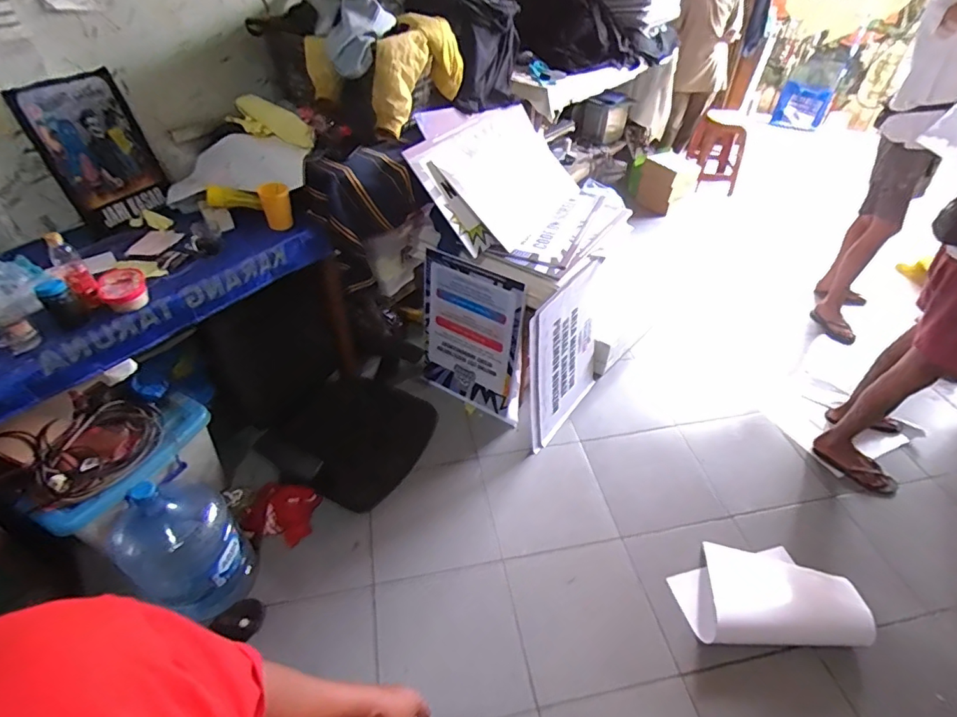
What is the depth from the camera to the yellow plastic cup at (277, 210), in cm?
157.1
